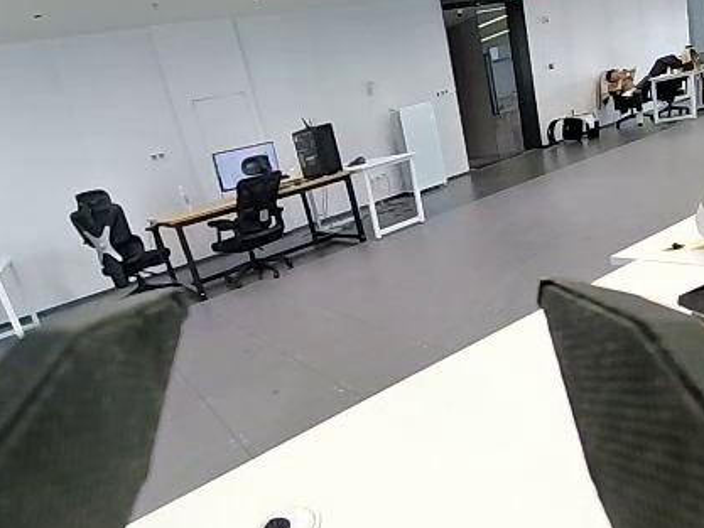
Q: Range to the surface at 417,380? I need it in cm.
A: Depth: 62.2 centimetres.
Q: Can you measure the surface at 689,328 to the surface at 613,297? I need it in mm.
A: Looks like 13 millimetres.
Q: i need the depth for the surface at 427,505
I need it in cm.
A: Approximately 43.6 centimetres.
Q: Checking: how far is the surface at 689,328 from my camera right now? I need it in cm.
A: I'd say 6.8 centimetres.
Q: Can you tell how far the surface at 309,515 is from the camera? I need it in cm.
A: 44.1 centimetres from the camera.
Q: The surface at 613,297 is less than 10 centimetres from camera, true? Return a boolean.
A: True
